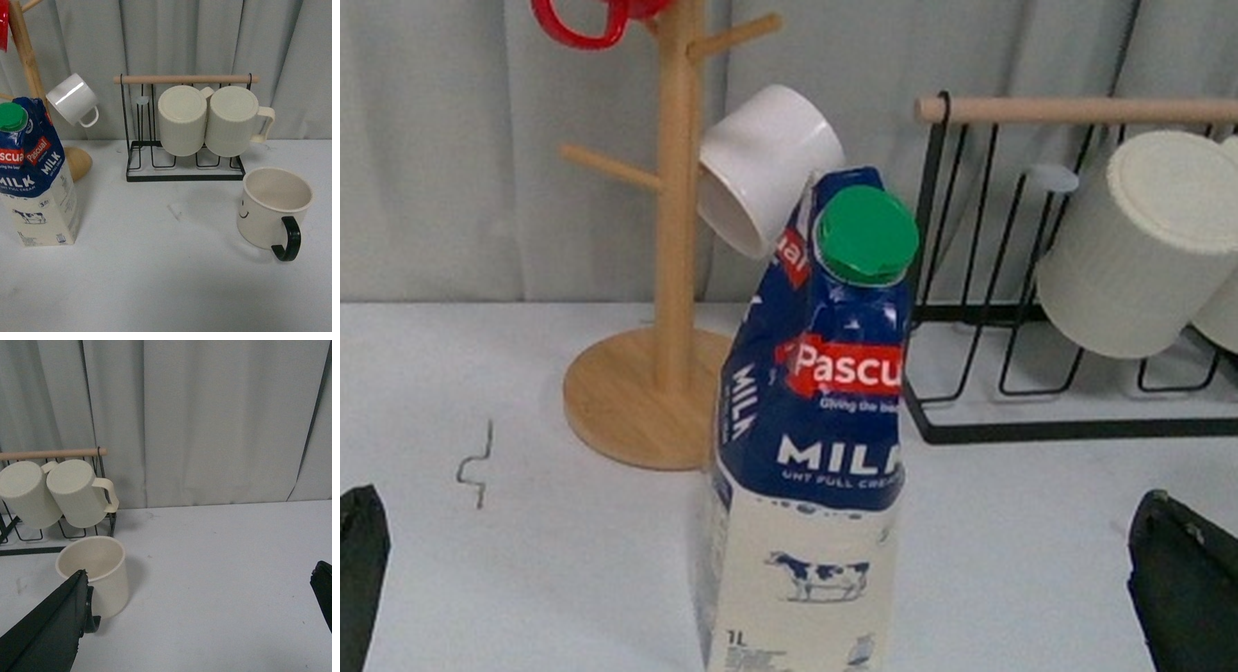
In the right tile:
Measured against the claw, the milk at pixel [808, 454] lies right.
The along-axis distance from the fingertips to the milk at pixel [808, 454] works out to 14.5 centimeters.
